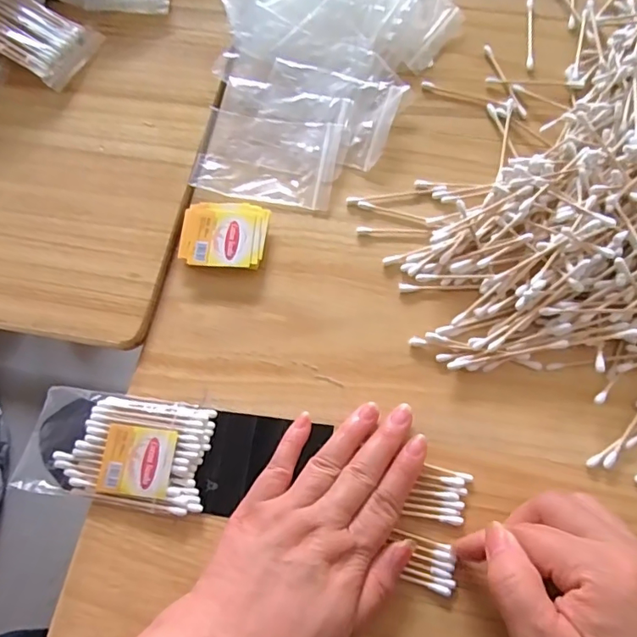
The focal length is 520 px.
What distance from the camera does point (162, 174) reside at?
0.38m

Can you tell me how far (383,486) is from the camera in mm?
286

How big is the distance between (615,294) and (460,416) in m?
0.12

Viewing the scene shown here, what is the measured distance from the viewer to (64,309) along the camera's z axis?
34.6 centimetres

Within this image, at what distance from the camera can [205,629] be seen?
0.772 feet

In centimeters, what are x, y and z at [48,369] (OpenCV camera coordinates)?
(-48.4, 9.2, 92.4)

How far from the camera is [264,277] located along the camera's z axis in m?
0.35

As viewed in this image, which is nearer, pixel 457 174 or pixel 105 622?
pixel 105 622

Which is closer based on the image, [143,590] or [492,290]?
[143,590]

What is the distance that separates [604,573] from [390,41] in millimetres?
374

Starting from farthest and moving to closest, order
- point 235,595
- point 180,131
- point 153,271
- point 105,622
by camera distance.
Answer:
point 180,131, point 153,271, point 105,622, point 235,595

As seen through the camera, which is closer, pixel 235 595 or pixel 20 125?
pixel 235 595

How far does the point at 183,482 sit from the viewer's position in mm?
302

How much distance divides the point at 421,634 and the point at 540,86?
0.38 meters

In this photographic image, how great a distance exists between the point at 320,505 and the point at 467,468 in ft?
0.30

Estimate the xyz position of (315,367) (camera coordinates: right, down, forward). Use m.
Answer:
(-0.002, 0.031, 0.328)

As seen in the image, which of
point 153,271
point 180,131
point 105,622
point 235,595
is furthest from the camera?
point 180,131

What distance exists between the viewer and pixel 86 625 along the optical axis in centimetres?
28.7

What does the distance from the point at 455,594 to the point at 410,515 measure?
4.6 cm

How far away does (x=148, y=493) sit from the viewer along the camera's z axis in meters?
0.30

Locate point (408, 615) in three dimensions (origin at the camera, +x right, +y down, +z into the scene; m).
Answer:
(0.049, 0.160, 0.278)

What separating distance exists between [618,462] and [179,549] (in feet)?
0.85

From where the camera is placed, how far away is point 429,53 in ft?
1.33
